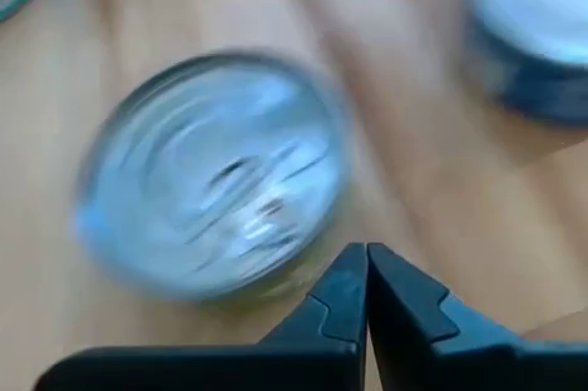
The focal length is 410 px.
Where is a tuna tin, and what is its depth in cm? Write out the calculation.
Pixel: (213, 176)
Edges: (155, 292), (273, 57)
Size in the image = √((273 - 155)² + (292 - 57)²) = 263 px
True size ≈ 8.5 cm
Depth = focal length × true size / size in the image = 410 × 8.5 / 263 = 13.3 cm
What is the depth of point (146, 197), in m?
0.124
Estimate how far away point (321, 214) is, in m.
0.112
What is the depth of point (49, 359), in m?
0.137
